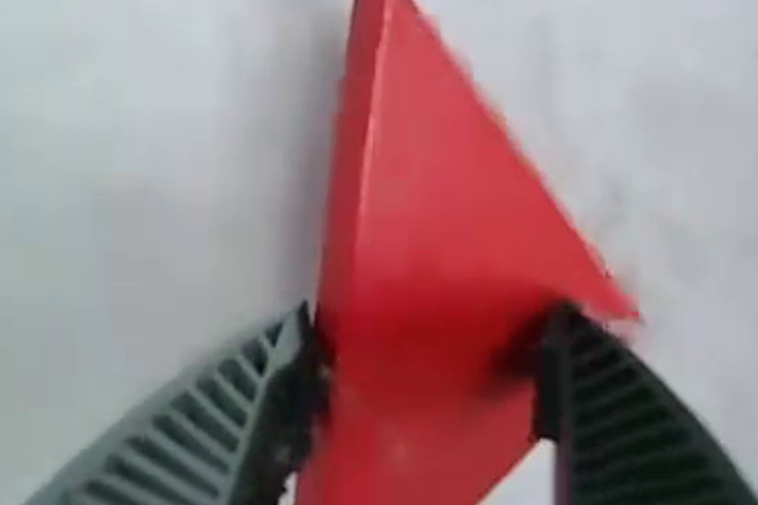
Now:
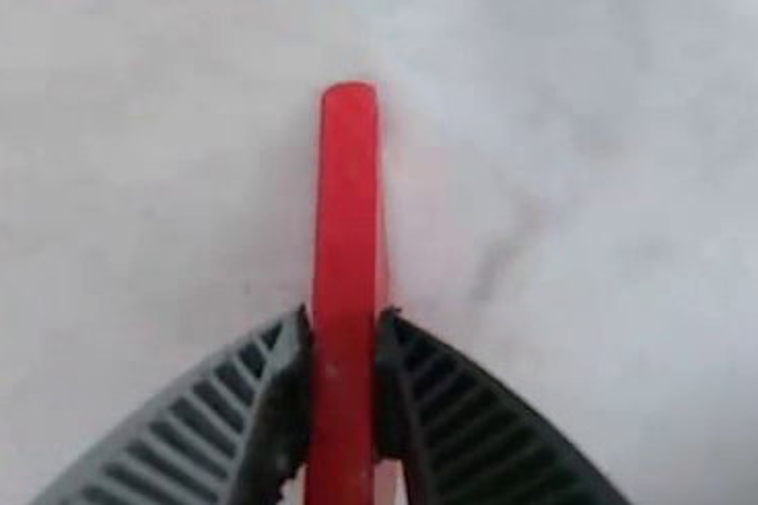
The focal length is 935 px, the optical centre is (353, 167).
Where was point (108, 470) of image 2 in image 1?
on the gripper
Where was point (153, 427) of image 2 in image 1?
on the gripper
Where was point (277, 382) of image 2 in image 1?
on the gripper
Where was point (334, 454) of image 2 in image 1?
moved
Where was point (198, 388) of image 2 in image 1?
on the gripper
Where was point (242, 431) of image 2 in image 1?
on the gripper
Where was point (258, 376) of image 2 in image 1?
on the gripper
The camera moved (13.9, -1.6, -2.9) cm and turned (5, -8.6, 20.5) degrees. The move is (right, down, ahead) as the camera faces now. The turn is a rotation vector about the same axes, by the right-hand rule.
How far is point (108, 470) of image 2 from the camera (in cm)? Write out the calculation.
In image 1: it moves with the camera, so can't triangulate
Depth ≈ 9.9 cm
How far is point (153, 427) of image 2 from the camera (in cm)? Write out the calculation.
In image 1: it moves with the camera, so can't triangulate
Depth ≈ 10.5 cm
